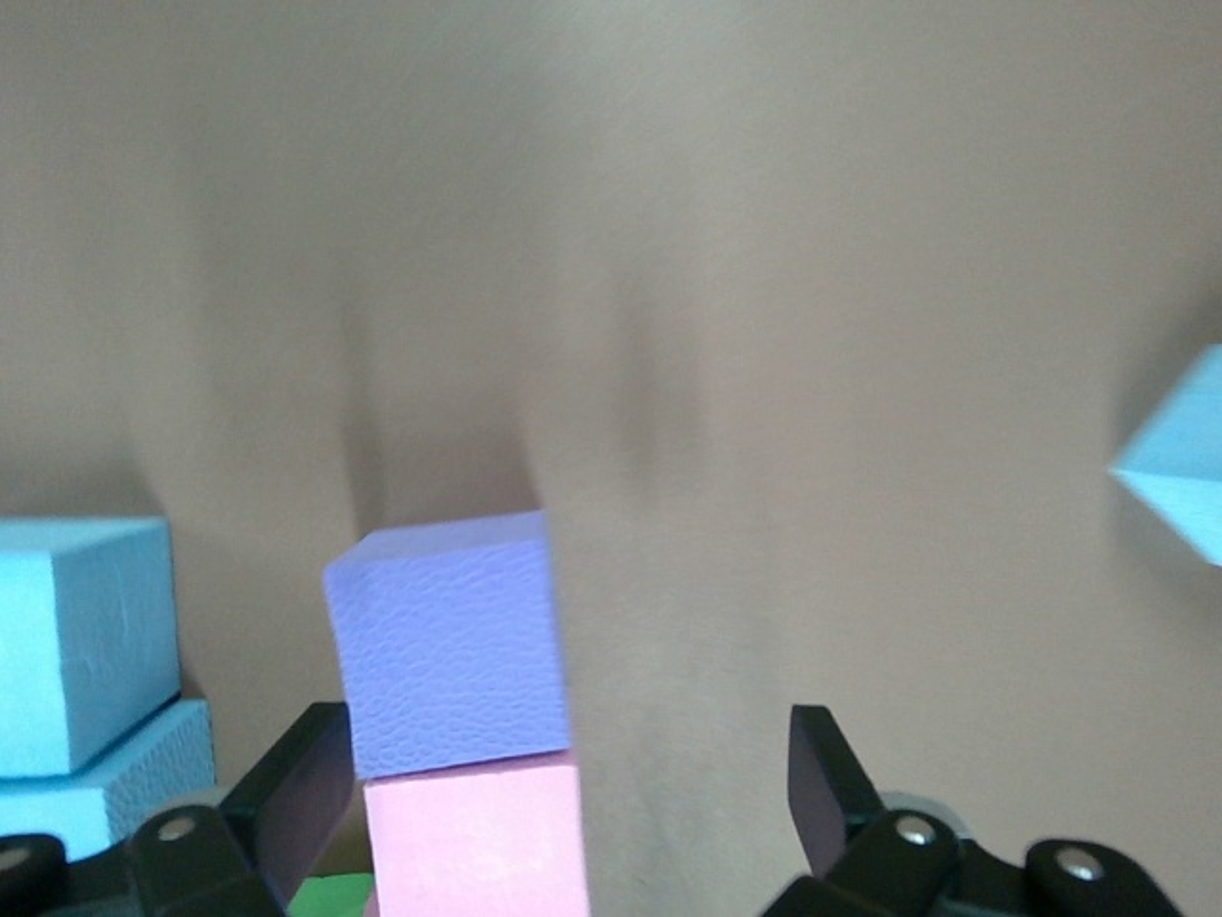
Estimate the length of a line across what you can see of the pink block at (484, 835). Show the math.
Actual size ≈ 5.4 cm
Edge pixels: (372, 838), (582, 834)
Size in the image = √((582 − 372)² + (838 − 834)²) = 210 px
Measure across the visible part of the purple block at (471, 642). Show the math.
Actual size ≈ 5.4 cm
Edge pixels: (341, 658), (555, 632)
Size in the image = √((555 − 341)² + (658 − 632)²) = 216 px
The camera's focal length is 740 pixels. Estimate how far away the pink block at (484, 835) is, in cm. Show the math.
Depth = focal length × actual size ÷ size in the image = 740 × 5.4 ÷ 210 = 19.0 cm
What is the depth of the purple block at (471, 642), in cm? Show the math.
Depth = focal length × actual size ÷ size in the image = 740 × 5.4 ÷ 216 = 18.5 cm
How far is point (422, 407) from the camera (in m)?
0.252
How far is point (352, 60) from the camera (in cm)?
24.0
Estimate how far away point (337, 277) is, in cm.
24.6
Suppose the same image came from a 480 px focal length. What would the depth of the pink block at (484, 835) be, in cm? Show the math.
Depth = focal length × actual size ÷ size in the image = 480 × 5.4 ÷ 210 = 12.3 cm
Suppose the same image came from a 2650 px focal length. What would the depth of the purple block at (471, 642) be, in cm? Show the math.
Depth = focal length × actual size ÷ size in the image = 2650 × 5.4 ÷ 216 = 66.3 cm
